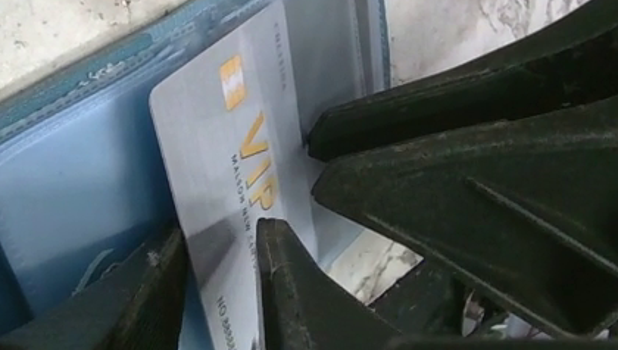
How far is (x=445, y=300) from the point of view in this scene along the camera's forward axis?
14.05 inches

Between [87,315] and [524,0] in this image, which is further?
[524,0]

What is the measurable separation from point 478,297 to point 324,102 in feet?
0.764

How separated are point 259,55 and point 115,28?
38mm

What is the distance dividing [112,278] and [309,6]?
0.313 ft

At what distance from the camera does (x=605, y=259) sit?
0.162m

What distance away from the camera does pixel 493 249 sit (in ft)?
0.563

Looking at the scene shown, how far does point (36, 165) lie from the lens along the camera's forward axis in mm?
110

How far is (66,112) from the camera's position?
0.113 m

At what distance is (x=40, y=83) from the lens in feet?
0.376

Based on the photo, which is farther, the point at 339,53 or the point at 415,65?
the point at 415,65

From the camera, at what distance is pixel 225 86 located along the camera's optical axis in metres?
0.145

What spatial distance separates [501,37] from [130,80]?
268 mm

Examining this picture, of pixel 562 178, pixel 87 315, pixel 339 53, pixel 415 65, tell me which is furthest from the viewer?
pixel 415 65

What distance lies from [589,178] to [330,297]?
93 millimetres

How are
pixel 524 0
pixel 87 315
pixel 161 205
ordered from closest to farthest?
pixel 87 315 → pixel 161 205 → pixel 524 0

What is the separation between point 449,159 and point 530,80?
4.0 centimetres

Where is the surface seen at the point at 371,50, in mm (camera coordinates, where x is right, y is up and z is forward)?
(19, 39, 199)

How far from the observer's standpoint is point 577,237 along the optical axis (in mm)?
163

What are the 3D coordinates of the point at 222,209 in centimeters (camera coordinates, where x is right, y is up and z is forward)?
(-2.1, -0.8, 15.4)

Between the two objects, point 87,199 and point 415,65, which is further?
point 415,65

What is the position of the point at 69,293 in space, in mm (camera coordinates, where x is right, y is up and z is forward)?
(-47, -23, 122)

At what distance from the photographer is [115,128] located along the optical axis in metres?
0.123
